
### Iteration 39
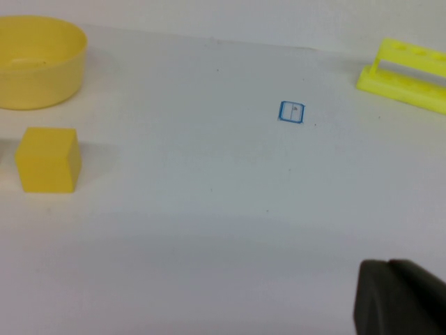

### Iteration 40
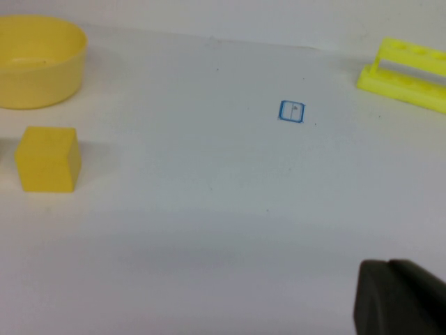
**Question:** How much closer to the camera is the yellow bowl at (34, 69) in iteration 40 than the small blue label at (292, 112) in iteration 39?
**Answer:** 3.0 inches

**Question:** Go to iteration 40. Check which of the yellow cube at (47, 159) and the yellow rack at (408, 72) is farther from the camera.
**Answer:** the yellow rack

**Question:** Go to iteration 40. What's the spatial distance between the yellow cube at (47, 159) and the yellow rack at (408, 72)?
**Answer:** 17.0 inches

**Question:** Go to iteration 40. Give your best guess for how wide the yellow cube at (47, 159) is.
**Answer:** 2.0 inches

